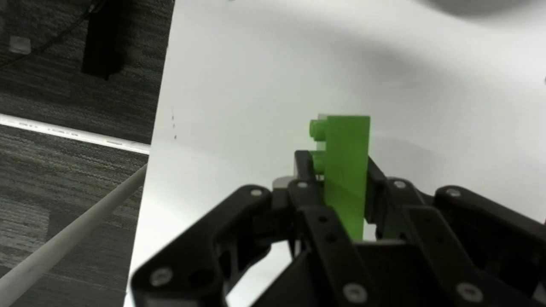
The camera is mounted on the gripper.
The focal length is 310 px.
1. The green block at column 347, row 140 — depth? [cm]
14.5 centimetres
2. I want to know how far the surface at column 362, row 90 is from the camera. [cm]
21.5 centimetres
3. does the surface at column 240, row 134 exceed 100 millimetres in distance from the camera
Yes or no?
yes
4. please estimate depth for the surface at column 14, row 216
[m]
1.067 metres
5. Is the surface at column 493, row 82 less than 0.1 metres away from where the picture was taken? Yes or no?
no
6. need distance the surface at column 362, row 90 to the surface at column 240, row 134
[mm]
90 millimetres
